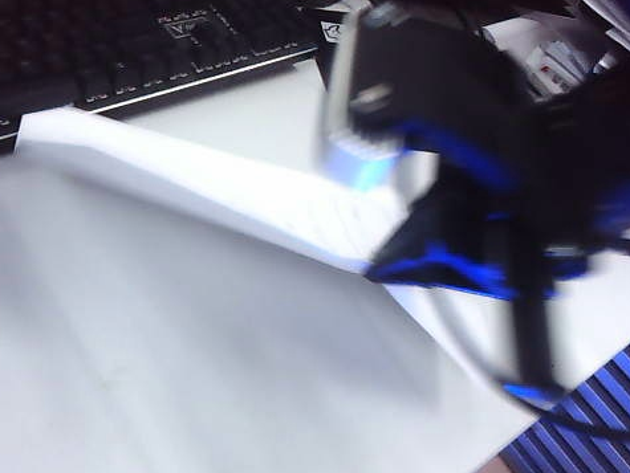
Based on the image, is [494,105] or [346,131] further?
[494,105]

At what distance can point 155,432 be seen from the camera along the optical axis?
12.08 inches

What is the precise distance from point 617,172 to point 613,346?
334 mm

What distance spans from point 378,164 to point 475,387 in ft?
0.85

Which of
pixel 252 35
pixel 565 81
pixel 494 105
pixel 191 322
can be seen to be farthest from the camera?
pixel 565 81

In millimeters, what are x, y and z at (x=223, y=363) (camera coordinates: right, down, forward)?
(-54, 75, 347)

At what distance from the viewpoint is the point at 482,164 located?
21.9 centimetres

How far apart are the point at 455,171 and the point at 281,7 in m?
0.36

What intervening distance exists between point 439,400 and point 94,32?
349mm

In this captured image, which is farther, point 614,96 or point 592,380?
point 592,380

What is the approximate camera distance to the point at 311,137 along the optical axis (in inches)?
20.53

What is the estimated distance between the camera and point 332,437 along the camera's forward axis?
0.34 meters

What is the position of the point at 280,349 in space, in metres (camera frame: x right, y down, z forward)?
(-0.021, 0.070, 0.369)

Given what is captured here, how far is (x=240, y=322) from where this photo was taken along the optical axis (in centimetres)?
37.0

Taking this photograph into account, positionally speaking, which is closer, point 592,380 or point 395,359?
point 395,359

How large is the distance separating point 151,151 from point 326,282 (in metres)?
0.16

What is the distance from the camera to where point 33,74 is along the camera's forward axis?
1.274ft

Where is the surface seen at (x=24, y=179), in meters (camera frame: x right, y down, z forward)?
(-0.185, -0.036, 0.380)

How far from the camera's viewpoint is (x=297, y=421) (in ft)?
1.12

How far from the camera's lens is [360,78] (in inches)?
7.56

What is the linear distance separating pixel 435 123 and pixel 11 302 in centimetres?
25.0

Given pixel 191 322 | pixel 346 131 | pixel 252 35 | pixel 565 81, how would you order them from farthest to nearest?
pixel 565 81, pixel 252 35, pixel 191 322, pixel 346 131

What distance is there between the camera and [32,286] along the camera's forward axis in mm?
334
